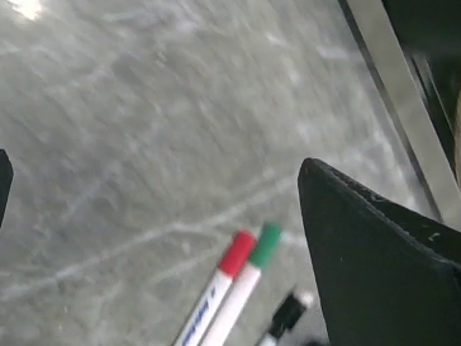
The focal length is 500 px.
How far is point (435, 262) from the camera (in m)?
0.075
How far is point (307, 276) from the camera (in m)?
0.359
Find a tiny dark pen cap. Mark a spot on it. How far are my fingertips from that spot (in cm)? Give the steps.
Where the fingertips would meet: at (154, 167), depth ≈ 14.9 cm
Tiny dark pen cap: at (295, 304), depth ≈ 35.3 cm
Forward = object depth − fingertip depth = 35.3 − 14.9 = 20.4 cm
Right of the fingertips ≈ 9.3 cm
Down from the fingertips ≈ 12.3 cm
Distance = √(forward² + right² + down²) = √(20.4² + 9.3² + 12.3²) = 25.6 cm
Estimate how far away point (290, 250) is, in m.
0.349
